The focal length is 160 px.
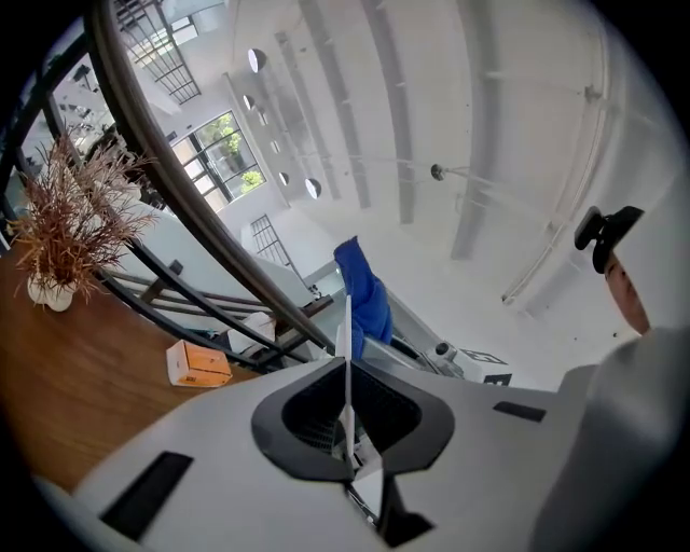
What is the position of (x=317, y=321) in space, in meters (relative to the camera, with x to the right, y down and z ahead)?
(-0.841, 1.323, 4.886)

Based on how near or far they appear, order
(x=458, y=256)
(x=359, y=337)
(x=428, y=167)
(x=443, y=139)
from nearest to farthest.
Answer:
(x=359, y=337)
(x=443, y=139)
(x=428, y=167)
(x=458, y=256)

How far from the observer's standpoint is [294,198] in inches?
253.11

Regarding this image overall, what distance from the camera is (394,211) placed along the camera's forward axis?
351.6 cm

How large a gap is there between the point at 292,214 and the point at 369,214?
321.8cm

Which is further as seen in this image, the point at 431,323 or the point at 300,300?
the point at 300,300

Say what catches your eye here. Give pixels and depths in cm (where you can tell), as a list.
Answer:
- cloth [367, 290]: 15.4 cm
- plate [348, 322]

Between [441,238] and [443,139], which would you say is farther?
[441,238]

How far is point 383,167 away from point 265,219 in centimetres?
522.3

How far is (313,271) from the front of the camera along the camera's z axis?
380.1 cm

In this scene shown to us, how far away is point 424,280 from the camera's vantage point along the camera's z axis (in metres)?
2.681

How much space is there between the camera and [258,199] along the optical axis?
595.8 centimetres

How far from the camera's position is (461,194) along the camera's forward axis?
6.303ft

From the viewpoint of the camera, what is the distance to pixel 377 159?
2918mm

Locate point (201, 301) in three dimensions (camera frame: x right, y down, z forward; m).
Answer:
(-0.472, 0.073, 0.430)

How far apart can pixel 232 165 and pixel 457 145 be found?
7.360 m

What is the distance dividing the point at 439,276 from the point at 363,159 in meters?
3.028

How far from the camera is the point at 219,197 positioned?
17.512 feet
